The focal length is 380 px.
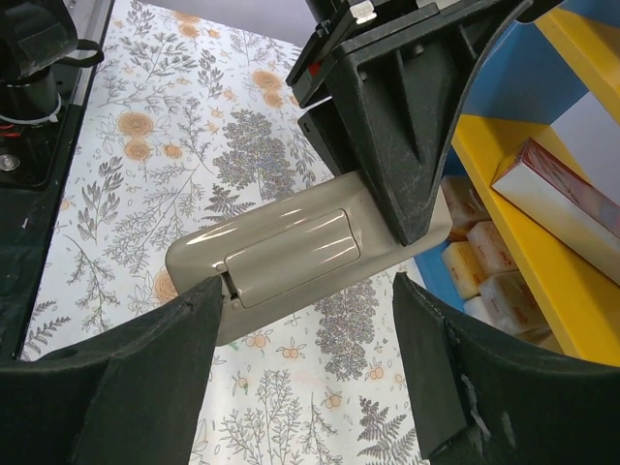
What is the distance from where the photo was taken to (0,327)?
306mm

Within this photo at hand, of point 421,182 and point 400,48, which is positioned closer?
point 400,48

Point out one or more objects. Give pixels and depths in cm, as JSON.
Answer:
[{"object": "red-white box", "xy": [562, 189], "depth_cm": 36.4}, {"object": "battery cover", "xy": [291, 250], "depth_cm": 15.8}]

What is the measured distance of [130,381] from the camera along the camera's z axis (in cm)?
7.4

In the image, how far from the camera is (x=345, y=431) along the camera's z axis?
0.360 meters

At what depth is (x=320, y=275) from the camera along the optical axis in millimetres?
162

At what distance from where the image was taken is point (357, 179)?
0.562ft

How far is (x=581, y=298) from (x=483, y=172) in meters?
0.154

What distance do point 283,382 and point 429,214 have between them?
0.840 feet

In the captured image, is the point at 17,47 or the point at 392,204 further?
the point at 17,47

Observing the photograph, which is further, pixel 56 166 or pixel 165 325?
pixel 56 166

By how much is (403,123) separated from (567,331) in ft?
0.926

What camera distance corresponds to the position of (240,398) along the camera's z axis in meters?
0.342

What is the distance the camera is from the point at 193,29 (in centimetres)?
58.4

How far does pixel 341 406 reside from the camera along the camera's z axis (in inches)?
14.57

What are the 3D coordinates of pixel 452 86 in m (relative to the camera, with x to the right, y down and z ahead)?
(0.063, -0.066, 0.166)

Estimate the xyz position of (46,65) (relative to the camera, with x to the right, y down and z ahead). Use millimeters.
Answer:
(-241, -156, 342)

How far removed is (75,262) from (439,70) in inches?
13.61
